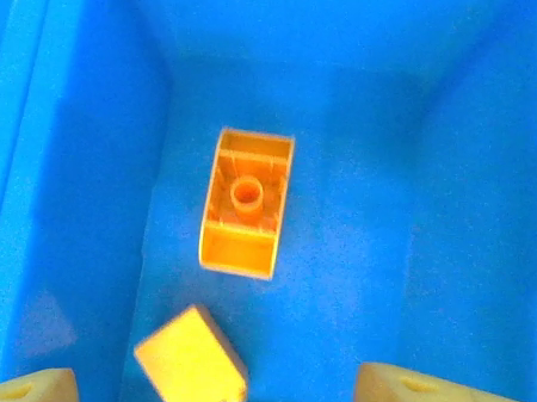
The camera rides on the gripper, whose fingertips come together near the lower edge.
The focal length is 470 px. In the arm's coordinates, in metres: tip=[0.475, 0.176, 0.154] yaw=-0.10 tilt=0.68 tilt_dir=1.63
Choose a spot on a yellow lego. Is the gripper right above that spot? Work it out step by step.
Yellow lego: at (191, 368)
Going straight down, the gripper lands at: (250, 350)
Error right in the image: about -0.022 m
Error up in the image: about -0.005 m
Image right, in the arm's axes = (cos(yaw), sin(yaw)) = (cos(-0.10), sin(-0.10)) = (0.995, -0.100)
Image up, in the arm's axes = (-sin(yaw), cos(yaw)) = (0.100, 0.995)
Move = error right * image right + error up * image up = -0.022 * (0.995, -0.100) + (-0.005) * (0.100, 0.995) = (-0.022, -0.003) m
Target = tip + move = (0.475, 0.176) + (-0.022, -0.003) = (0.453, 0.173) m
Length of the move = sqrt((-0.022)^2 + (-0.003)^2) = 0.022 m
Lined up (within 0.02 m)? 0.022 >= 0.02, so no
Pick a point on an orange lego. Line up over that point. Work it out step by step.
Orange lego: at (244, 204)
Going straight down, the gripper lands at: (250, 350)
Error right in the image: about 0.002 m
Error up in the image: about 0.062 m
Image right, in the arm's axes = (cos(yaw), sin(yaw)) = (cos(-0.10), sin(-0.10)) = (0.995, -0.100)
Image up, in the arm's axes = (-sin(yaw), cos(yaw)) = (0.100, 0.995)
Move = error right * image right + error up * image up = 0.002 * (0.995, -0.100) + 0.062 * (0.100, 0.995) = (0.008, 0.061) m
Target = tip + move = (0.475, 0.176) + (0.008, 0.061) = (0.483, 0.237) m
Length of the move = sqrt(0.008^2 + 0.061^2) = 0.062 m
Lined up before moving (within 0.02 m)? 0.062 >= 0.02, so no
